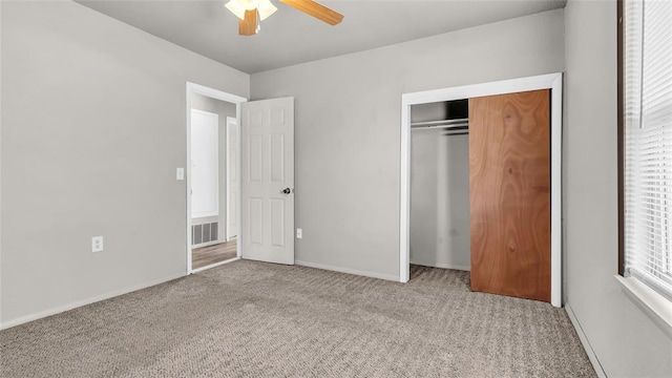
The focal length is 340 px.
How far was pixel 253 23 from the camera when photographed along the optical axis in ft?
7.13

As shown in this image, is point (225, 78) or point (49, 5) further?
point (225, 78)

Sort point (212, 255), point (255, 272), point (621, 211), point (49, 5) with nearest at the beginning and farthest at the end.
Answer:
point (621, 211) → point (49, 5) → point (255, 272) → point (212, 255)

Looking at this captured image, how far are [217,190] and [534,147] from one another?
15.1 feet

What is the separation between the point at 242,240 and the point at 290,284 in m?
1.37

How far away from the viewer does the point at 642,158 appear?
51.9 inches

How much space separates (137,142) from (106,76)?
0.61 m

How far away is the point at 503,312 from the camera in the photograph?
2686 mm

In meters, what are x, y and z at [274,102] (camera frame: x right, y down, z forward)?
(-0.76, -1.08, 4.23)

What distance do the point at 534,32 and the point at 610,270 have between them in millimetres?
2200

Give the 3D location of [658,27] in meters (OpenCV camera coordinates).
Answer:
(1.09, -0.54, 1.14)

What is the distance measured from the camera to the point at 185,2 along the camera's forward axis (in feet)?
8.95

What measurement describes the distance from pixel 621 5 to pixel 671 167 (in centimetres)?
76

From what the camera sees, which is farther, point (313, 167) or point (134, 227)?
point (313, 167)

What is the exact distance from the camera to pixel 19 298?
2436mm

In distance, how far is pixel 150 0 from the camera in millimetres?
2695

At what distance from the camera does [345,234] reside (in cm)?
388

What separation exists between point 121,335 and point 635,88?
309cm

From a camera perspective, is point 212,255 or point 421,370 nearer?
point 421,370

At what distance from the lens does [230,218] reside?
231 inches

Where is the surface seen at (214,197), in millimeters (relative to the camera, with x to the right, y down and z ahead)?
(-1997, 147, 5605)

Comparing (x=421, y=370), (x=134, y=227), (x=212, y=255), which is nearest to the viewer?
(x=421, y=370)

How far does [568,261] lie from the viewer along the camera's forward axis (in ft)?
8.93
